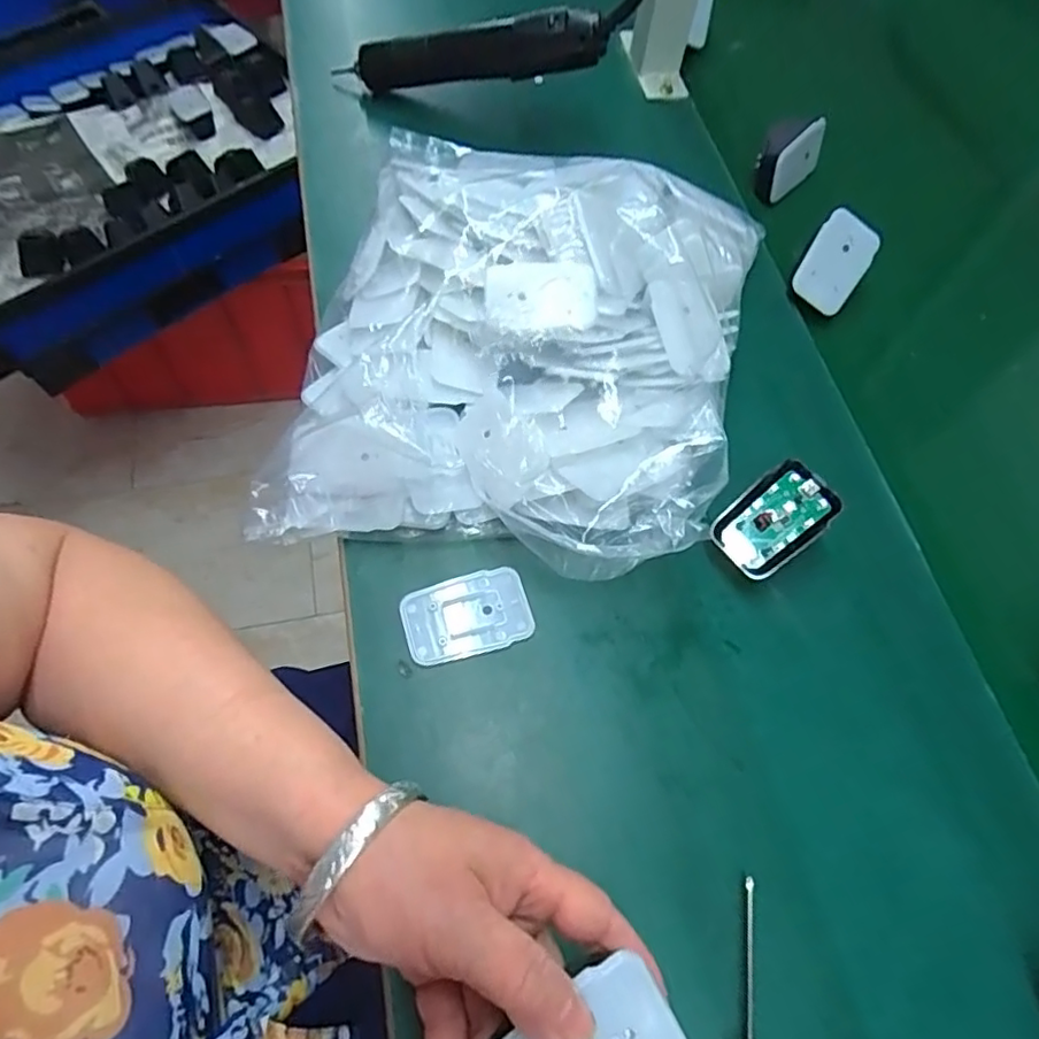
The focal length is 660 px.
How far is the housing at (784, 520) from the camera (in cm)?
38.7
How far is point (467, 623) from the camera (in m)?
0.372
